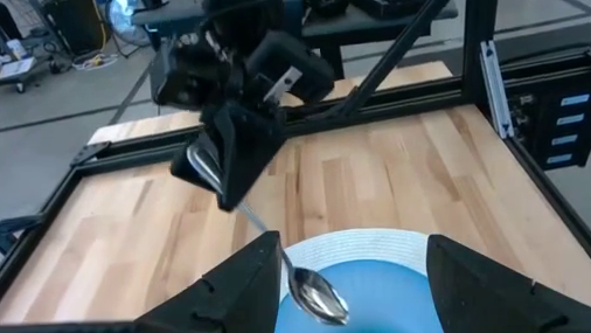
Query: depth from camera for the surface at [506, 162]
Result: 517 mm
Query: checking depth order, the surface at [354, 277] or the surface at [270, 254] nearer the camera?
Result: The surface at [270, 254]
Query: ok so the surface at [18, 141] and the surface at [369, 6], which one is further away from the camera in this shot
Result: The surface at [18, 141]
